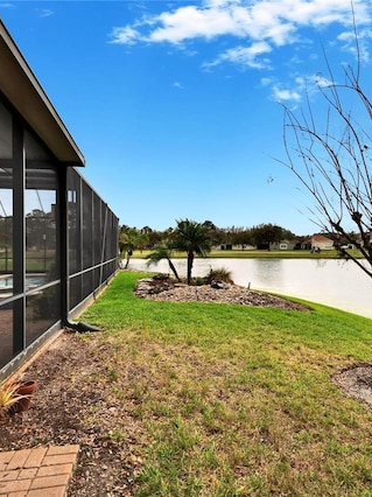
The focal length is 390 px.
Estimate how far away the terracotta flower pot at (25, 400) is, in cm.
321.5
